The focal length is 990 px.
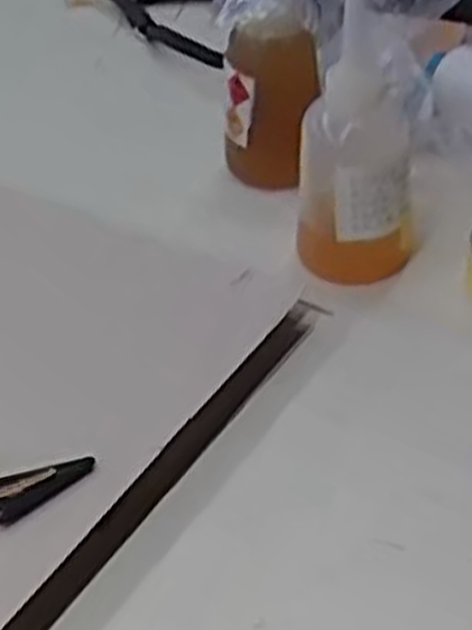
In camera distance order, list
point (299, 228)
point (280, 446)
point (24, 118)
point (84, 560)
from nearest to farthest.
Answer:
1. point (84, 560)
2. point (280, 446)
3. point (299, 228)
4. point (24, 118)

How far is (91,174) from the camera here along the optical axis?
0.721 meters

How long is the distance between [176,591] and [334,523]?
0.256 ft

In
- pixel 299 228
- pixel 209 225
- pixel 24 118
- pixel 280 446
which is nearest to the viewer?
pixel 280 446

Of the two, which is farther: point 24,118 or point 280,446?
point 24,118

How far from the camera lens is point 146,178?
2.292 ft

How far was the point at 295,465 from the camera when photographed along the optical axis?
0.464 meters

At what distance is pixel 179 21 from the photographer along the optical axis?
0.834 m

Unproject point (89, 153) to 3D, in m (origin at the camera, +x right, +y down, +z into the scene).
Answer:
(-0.105, -0.115, 0.725)

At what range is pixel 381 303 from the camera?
0.558m

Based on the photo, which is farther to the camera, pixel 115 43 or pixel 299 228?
pixel 115 43

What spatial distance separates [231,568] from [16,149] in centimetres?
43.0

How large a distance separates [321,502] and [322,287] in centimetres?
15.3

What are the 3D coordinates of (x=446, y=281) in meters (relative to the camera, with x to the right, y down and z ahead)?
(0.117, -0.018, 0.553)

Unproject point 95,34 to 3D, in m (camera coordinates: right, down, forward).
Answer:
(-0.111, -0.220, 0.807)

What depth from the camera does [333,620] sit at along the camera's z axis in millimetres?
402

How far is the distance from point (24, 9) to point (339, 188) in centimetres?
43.7

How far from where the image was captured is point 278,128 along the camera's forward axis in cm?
62.2

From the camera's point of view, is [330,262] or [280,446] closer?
[280,446]

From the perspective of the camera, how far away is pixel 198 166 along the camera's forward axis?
0.676 m

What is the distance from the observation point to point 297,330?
1.792 ft

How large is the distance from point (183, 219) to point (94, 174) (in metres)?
0.092

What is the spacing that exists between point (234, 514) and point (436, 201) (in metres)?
0.246
